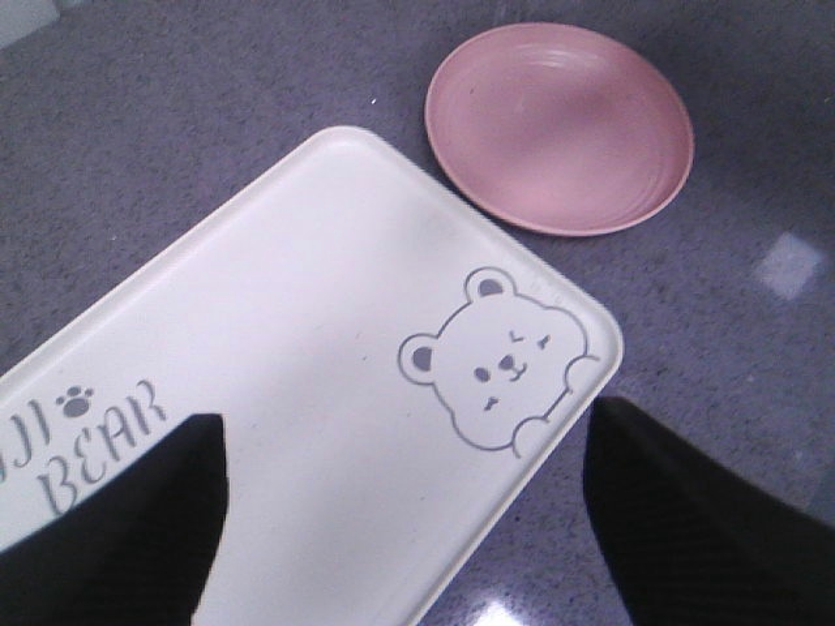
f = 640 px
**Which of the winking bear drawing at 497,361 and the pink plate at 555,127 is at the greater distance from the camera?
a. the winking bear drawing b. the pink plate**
b

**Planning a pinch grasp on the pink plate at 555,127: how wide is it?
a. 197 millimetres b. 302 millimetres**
a

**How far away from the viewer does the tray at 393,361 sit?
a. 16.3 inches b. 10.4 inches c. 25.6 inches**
a

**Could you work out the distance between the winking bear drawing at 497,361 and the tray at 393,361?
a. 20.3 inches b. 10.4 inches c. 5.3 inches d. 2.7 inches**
d

